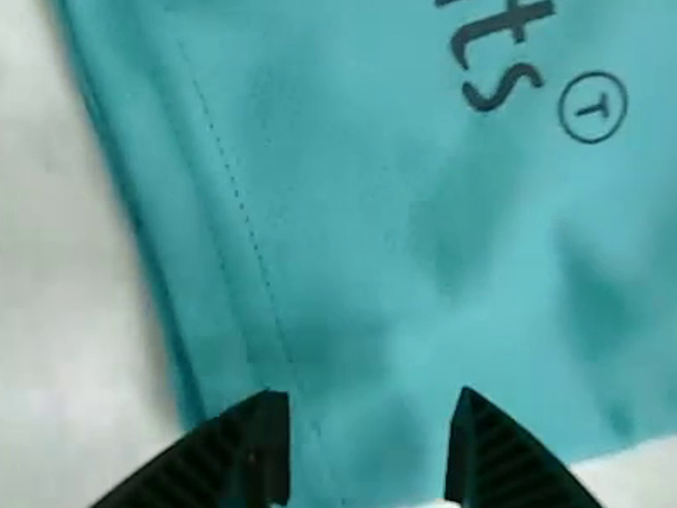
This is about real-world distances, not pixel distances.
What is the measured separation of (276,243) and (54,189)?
0.046m

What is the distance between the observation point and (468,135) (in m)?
0.160

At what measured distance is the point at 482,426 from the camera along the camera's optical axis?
0.123 m

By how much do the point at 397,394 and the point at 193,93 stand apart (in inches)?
3.05

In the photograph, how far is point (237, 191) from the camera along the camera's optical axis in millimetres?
159

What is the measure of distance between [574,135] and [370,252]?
0.048m

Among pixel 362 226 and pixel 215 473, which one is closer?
pixel 215 473

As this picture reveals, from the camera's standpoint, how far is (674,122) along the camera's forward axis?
160 mm

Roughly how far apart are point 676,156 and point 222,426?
0.109 m

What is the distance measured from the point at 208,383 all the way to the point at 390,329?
4.2cm

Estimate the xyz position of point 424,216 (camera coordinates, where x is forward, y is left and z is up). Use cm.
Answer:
(16.2, -1.8, 0.8)

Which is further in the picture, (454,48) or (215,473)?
(454,48)

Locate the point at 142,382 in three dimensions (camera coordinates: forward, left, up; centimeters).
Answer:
(16.8, 4.4, -2.9)

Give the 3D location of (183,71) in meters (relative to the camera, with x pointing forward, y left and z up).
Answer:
(0.152, 0.030, 0.035)

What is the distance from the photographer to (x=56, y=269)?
0.160 meters

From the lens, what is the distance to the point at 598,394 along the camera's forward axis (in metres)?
0.172

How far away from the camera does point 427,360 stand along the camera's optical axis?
169 millimetres

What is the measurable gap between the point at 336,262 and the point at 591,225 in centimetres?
5.5

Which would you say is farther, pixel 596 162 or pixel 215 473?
pixel 596 162

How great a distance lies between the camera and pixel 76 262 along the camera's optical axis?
0.524 feet

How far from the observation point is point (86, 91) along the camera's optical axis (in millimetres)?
151
